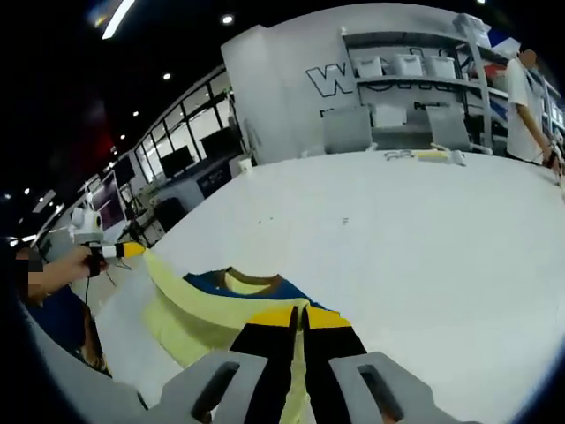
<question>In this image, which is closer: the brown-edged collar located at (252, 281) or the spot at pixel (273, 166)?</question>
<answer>Checking the brown-edged collar located at (252, 281) against the spot at pixel (273, 166), the one with less depth is the brown-edged collar located at (252, 281).</answer>
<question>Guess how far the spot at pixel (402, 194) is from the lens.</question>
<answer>In camera coordinates, the spot at pixel (402, 194) has a depth of 43.8 cm.</answer>
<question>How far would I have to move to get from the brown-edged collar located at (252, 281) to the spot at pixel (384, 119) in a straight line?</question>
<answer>The spot at pixel (384, 119) lies at a distance from the brown-edged collar located at (252, 281) of about 206.1 cm.</answer>
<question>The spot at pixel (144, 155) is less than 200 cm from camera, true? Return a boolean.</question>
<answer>false</answer>
